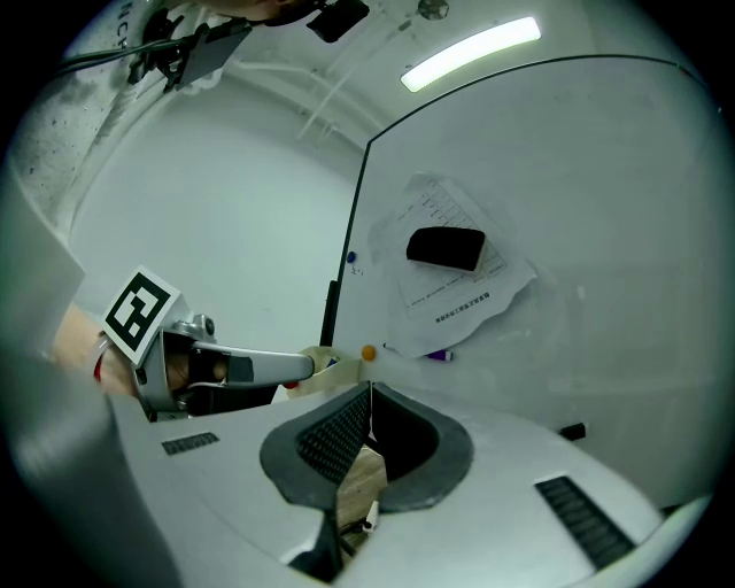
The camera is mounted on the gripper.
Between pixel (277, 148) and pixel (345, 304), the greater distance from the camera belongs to pixel (277, 148).
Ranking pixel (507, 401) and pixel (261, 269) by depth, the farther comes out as pixel (261, 269).
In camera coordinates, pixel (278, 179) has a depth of 1.42 meters.
